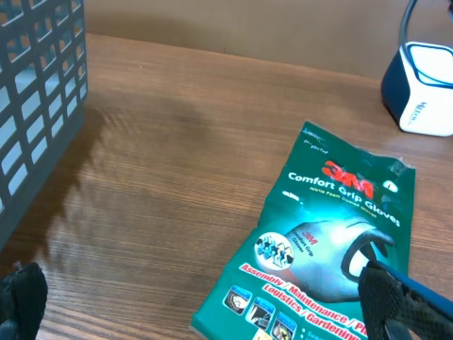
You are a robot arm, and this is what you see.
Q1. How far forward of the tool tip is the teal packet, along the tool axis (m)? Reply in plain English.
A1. Close to 0.155m.

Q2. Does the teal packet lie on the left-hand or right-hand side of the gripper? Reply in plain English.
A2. Right, I think.

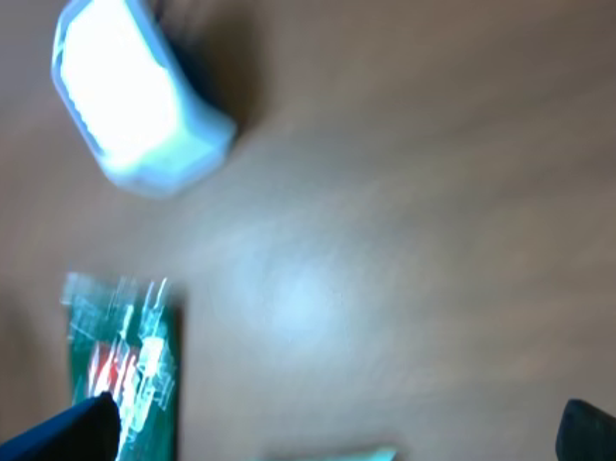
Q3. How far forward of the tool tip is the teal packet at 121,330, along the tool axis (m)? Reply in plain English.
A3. Close to 0.277m.

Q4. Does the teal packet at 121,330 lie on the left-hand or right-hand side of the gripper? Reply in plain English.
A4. Left, I think.

